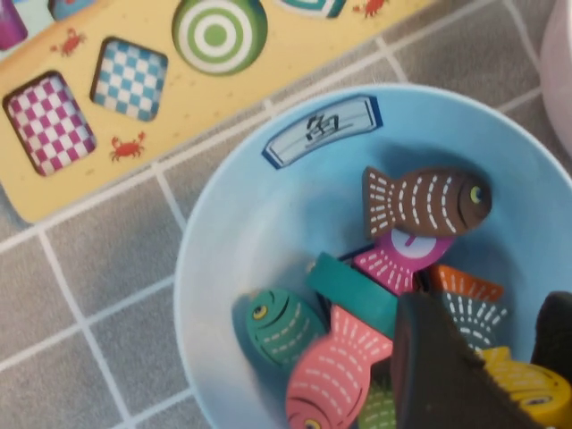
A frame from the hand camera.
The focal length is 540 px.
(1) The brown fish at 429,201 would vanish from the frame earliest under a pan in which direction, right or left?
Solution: left
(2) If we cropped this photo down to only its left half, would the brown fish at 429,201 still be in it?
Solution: no
